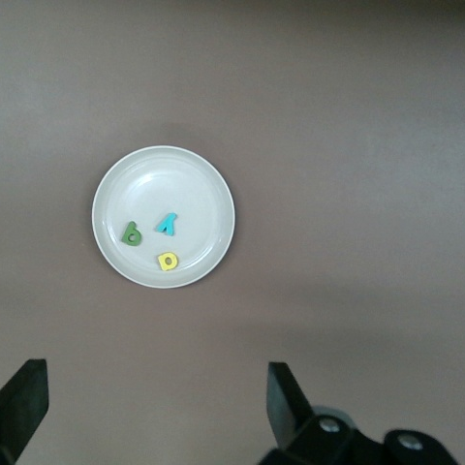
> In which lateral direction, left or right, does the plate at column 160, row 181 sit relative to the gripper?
Left.
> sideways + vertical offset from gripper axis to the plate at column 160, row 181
2.1 cm to the left, 9.0 cm up.
